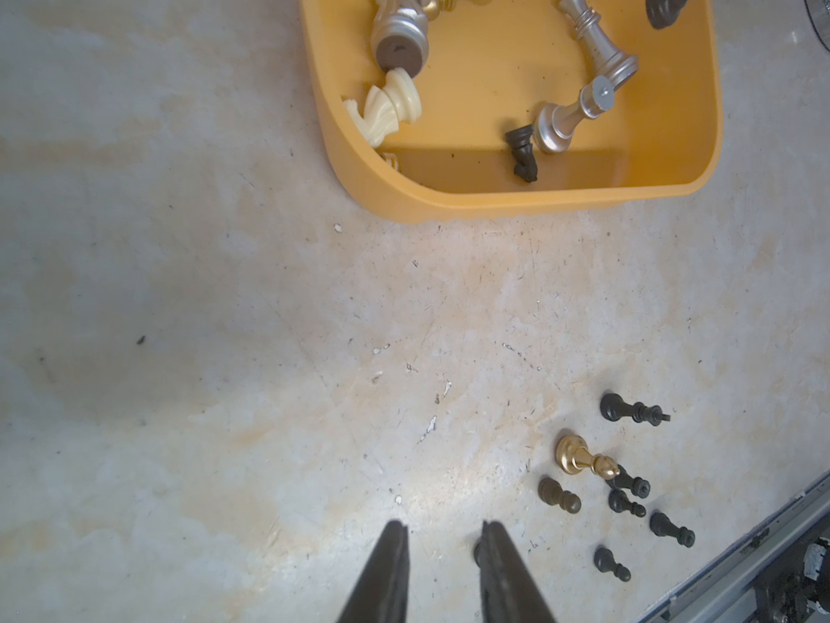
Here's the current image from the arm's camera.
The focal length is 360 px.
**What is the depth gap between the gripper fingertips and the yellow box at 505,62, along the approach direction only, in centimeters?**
21.5 centimeters.

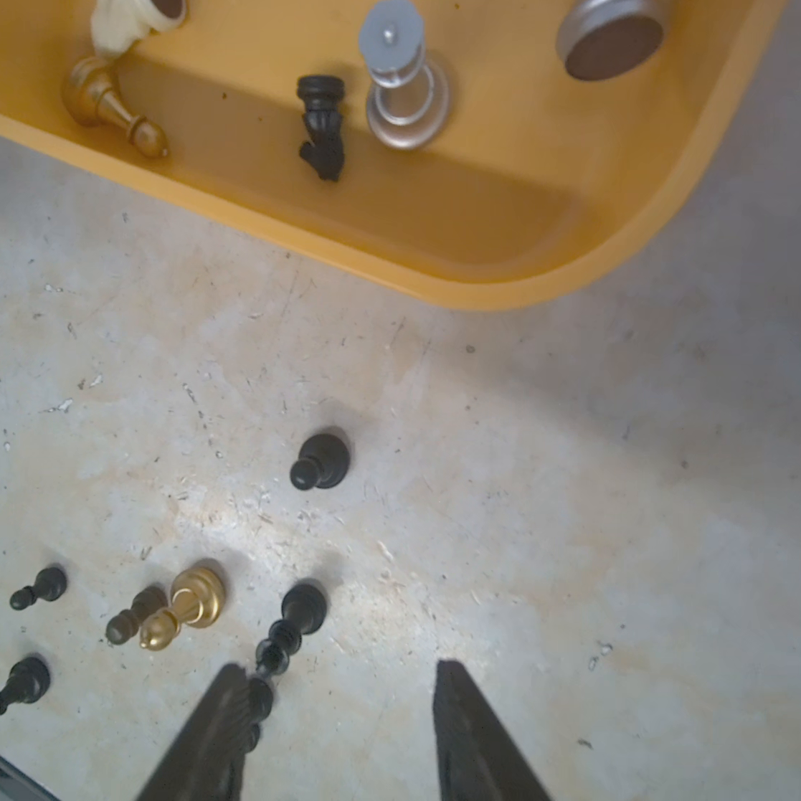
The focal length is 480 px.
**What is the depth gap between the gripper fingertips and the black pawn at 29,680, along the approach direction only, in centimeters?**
9.4 centimeters.

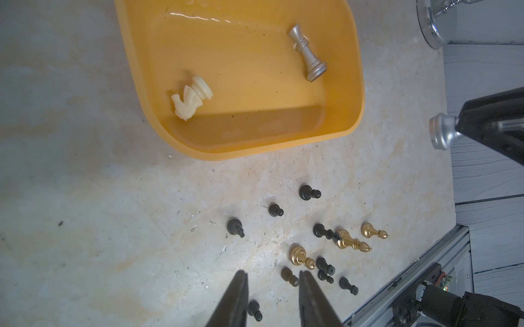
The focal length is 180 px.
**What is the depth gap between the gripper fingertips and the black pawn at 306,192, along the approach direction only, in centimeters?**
15.7 centimeters.

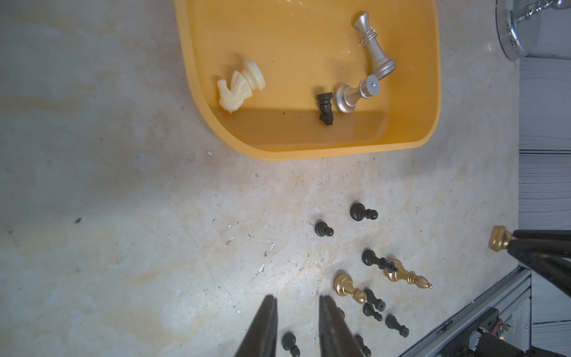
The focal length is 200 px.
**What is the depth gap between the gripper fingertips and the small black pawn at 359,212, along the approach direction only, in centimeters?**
13.9 centimeters.

